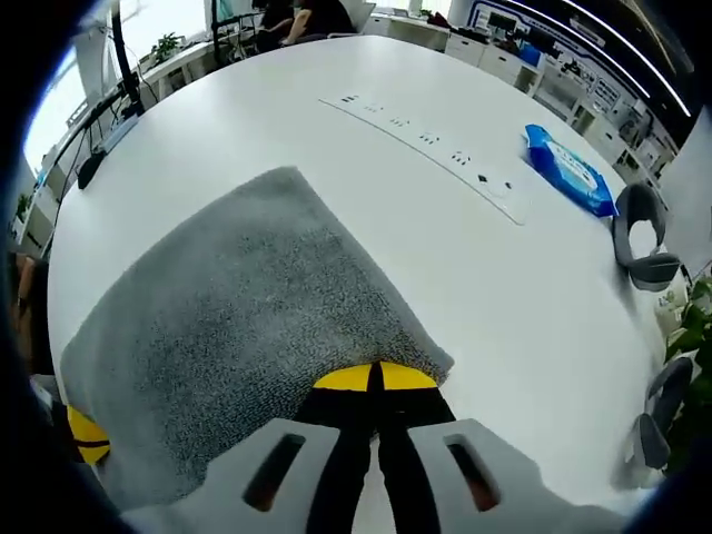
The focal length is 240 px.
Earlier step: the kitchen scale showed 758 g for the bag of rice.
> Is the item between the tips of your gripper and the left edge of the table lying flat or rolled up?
Lying flat
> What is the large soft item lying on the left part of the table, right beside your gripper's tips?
A grey cloth
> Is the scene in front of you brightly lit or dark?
Brightly lit
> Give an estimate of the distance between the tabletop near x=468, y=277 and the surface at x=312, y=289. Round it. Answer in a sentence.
It comes to 0.11 metres.
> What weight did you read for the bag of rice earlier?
The bag of rice weighed 758 g.
